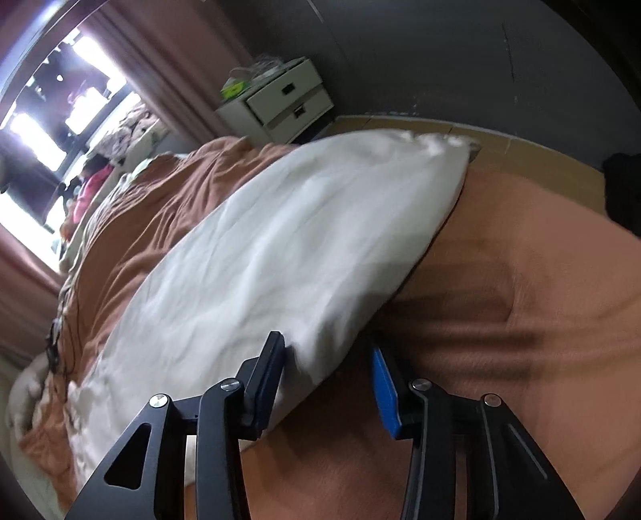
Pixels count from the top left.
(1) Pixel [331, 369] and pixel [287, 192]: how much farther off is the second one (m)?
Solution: Pixel [287, 192] sits 0.085 metres further back.
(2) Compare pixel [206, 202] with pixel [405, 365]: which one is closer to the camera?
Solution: Pixel [405, 365] is nearer the lens.
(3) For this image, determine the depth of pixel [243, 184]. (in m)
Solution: Somewhere near 0.252 metres.
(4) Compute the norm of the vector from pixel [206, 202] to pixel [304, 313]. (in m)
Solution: Best guess: 0.239 metres.
